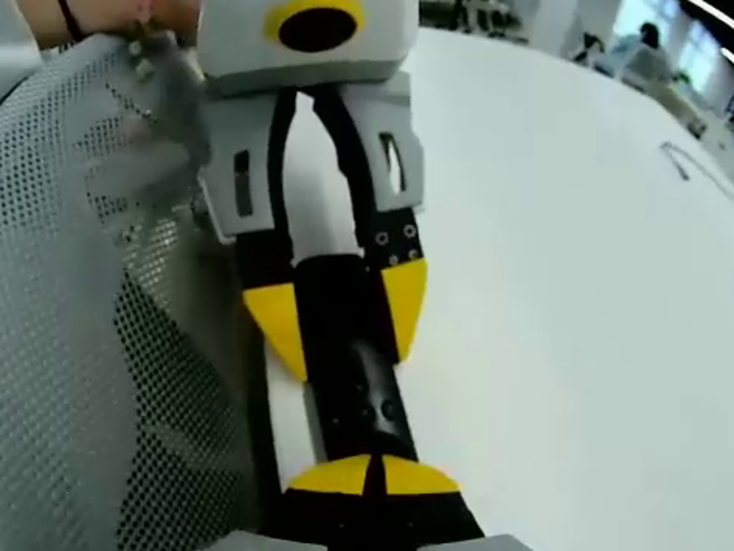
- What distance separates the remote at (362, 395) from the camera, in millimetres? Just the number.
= 128
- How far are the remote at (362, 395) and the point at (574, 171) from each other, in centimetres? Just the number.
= 29.8
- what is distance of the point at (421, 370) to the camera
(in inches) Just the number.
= 6.1
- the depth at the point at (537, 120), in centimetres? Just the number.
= 32.9
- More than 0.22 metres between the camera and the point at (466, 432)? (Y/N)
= N
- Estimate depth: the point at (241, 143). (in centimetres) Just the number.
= 11.5
